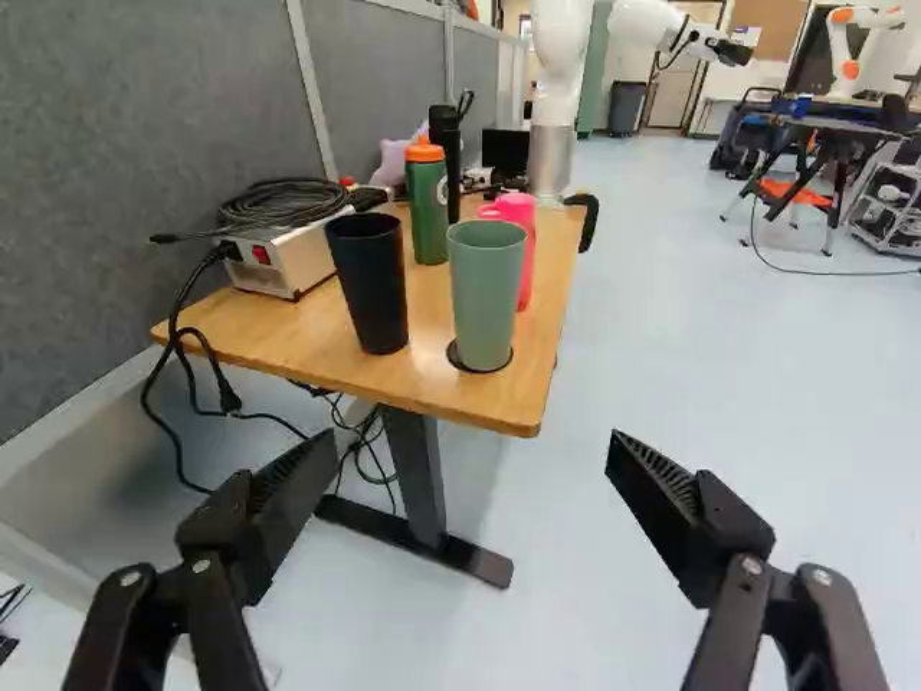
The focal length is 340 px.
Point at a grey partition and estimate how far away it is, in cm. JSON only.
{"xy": [174, 159], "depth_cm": 54.0}
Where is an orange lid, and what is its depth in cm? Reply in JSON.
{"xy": [425, 153], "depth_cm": 57.9}
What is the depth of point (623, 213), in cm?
322.3
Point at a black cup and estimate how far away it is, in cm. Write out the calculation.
Pixel: (370, 281)
Opposite edges: (360, 213), (384, 355)
Apparent span = √((384 - 360)² + (355 - 213)²) = 144 px
True span ≈ 18.3 cm
Distance = focal length × true span / apparent span = 340 × 18.3 / 144 = 43.2 cm
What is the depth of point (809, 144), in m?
2.297
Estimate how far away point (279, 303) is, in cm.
57.8
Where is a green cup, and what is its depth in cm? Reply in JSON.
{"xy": [487, 292], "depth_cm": 36.9}
